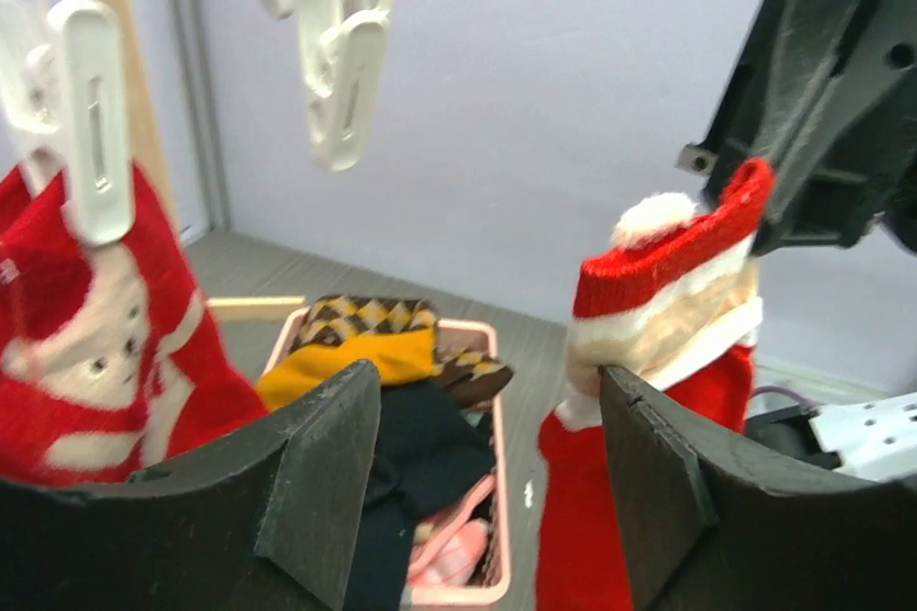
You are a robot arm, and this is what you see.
Q1. Suppose wrapping paper unrolled sideways across the frame reached the sock @ <659, 293> first and the empty clip @ <339, 77> second. Which edge, right or left, did it start at?
A1. right

Q2. Which side edge of the image does the sock @ <659, 293> manage to be nearer to than the empty clip @ <339, 77>, right or left?
A2. right

Q3. If this photo were flipped upside down, would the empty clip @ <339, 77> appear above the sock @ <659, 293>?
A3. no

